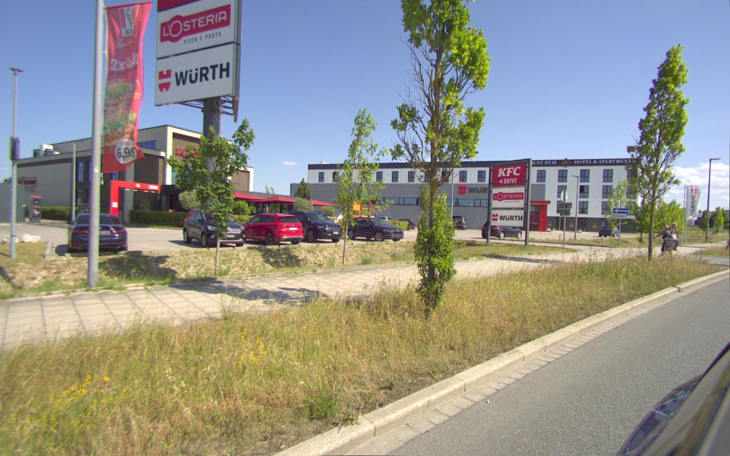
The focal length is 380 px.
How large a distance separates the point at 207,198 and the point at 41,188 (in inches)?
1856

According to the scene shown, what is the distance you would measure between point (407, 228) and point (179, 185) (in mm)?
33411

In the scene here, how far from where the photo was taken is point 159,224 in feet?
106

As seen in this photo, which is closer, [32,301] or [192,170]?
[32,301]

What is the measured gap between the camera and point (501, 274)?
350 inches

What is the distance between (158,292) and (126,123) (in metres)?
4.56

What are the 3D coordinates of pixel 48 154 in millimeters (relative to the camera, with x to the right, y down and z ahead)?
(-40275, -8570, 48806)

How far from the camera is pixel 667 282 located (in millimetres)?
8864

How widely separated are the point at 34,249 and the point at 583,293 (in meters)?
17.5

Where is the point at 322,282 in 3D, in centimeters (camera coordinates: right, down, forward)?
(-78, 120, 796)

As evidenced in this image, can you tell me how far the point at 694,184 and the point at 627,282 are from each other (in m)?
52.6

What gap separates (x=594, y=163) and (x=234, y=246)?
81.1 metres

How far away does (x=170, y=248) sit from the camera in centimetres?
1614

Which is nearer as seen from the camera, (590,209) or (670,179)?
(670,179)

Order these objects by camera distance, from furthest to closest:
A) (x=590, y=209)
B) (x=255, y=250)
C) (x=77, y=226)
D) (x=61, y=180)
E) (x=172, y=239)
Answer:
1. (x=590, y=209)
2. (x=61, y=180)
3. (x=172, y=239)
4. (x=255, y=250)
5. (x=77, y=226)

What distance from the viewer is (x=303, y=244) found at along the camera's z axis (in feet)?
61.9

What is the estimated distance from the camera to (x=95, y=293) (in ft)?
20.4

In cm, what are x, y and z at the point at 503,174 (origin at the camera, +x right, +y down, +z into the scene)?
(774, -256, 2033)

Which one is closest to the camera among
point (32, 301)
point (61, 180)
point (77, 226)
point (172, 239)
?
point (32, 301)

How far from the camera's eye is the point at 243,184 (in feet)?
153

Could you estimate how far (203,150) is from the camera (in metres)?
11.3

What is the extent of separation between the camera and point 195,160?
11836 mm

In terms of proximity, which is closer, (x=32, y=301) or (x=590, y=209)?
(x=32, y=301)
